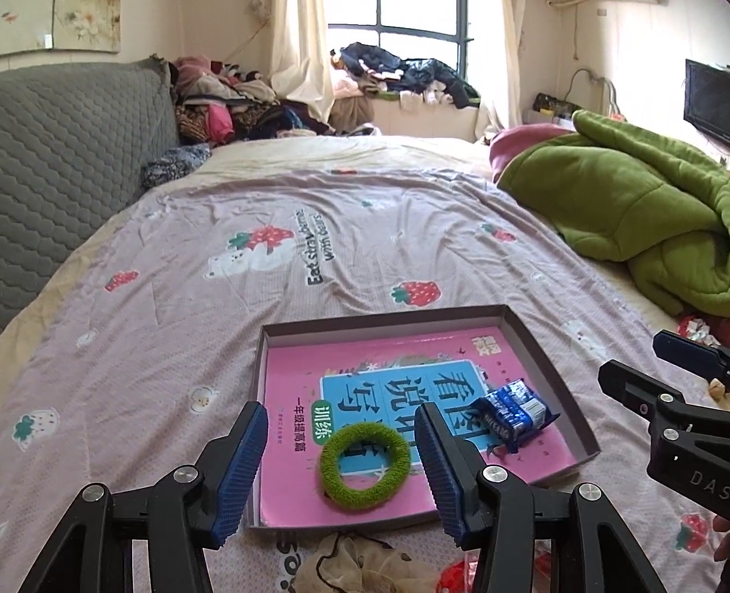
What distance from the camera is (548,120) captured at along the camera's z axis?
236.0 centimetres

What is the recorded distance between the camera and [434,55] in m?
2.684

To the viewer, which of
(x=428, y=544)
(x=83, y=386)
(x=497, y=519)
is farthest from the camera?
(x=83, y=386)

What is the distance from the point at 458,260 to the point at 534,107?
2963 millimetres

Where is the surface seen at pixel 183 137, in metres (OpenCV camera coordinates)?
(-0.893, -0.825, 1.365)

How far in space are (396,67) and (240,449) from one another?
315.0cm

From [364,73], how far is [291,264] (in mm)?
2569

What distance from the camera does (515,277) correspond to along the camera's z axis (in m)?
0.499

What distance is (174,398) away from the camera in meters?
0.289

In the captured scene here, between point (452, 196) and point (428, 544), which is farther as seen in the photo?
point (452, 196)

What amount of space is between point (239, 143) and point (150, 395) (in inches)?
58.53

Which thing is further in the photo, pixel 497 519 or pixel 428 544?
pixel 428 544

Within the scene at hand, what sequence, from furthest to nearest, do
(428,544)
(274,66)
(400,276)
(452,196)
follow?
(274,66) > (452,196) > (400,276) > (428,544)

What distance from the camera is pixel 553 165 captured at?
65.9 cm

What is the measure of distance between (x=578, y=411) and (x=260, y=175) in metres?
0.971

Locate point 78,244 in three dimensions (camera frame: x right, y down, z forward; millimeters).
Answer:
(-739, -156, 624)

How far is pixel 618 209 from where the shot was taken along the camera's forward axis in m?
0.522

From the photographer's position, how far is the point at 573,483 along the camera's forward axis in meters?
0.227

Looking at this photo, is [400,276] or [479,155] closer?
[400,276]

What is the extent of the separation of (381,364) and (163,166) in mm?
1154

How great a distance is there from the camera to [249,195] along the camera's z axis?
2.429ft

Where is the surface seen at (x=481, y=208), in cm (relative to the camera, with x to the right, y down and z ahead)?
(26.3, -20.0, 70.3)

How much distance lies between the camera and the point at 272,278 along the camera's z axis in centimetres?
47.2
